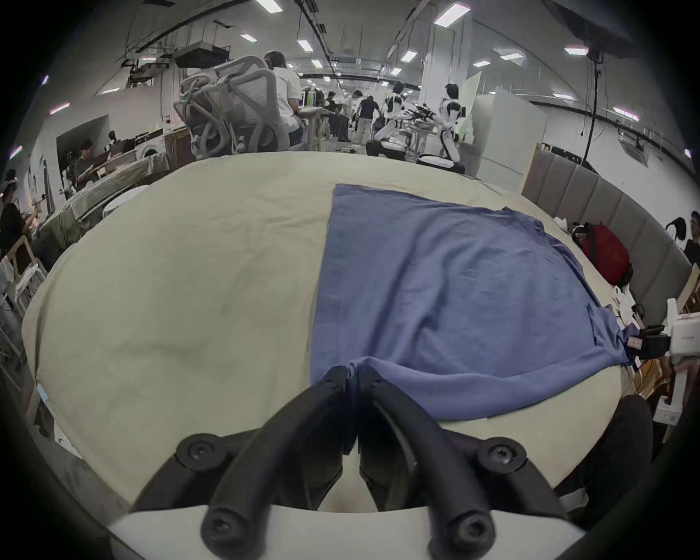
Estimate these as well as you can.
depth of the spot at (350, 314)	18.7 cm
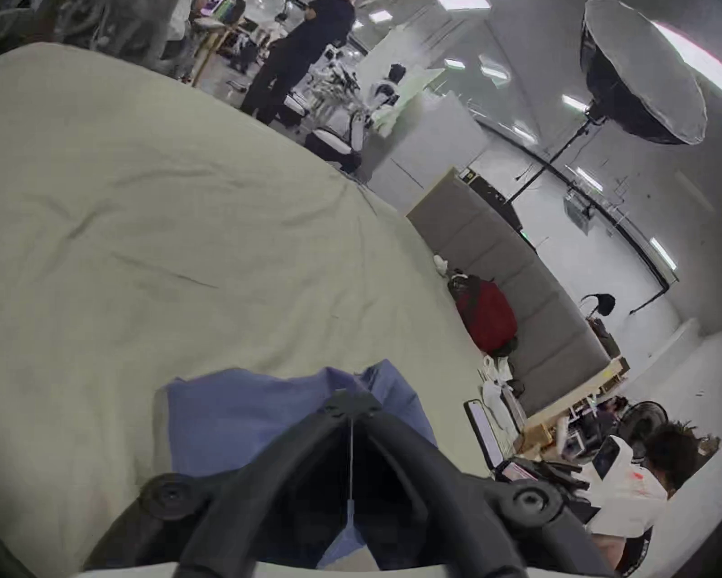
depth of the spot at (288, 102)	277.4 cm
